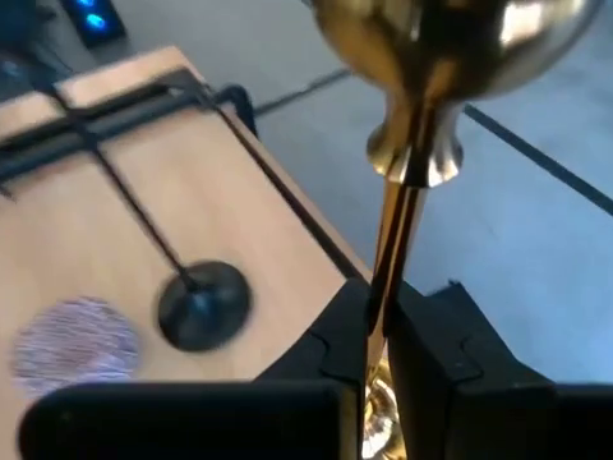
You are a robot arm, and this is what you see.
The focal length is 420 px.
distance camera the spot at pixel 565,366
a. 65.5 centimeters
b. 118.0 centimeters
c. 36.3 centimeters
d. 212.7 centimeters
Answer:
b.
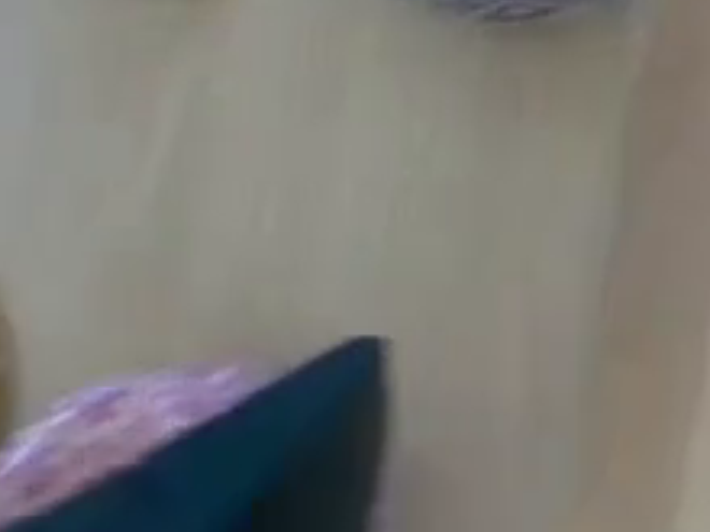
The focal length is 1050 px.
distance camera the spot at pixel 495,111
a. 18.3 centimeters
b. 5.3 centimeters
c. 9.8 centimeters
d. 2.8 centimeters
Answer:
a.
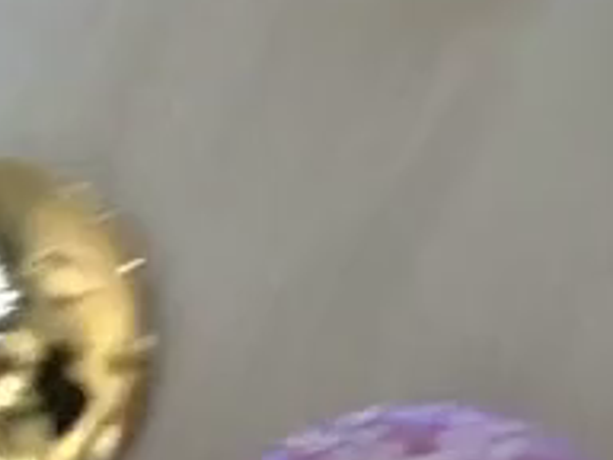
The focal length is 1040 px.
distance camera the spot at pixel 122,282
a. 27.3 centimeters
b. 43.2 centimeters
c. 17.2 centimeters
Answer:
c.
